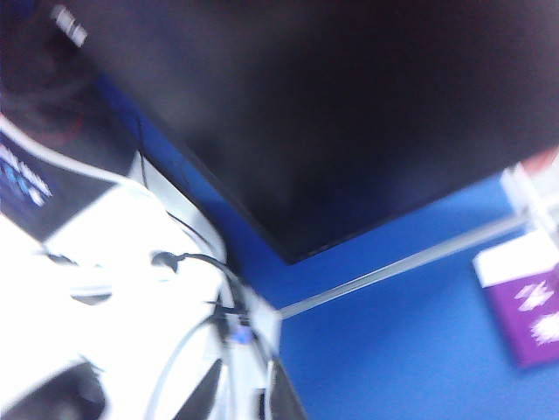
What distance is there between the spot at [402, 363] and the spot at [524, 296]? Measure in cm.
Just about 18.1 centimeters.
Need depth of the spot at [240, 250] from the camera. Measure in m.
Approximately 0.671 meters.
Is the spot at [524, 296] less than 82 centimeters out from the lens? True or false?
True.
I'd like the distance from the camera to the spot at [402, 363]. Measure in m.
It's roughly 0.543 meters from the lens.
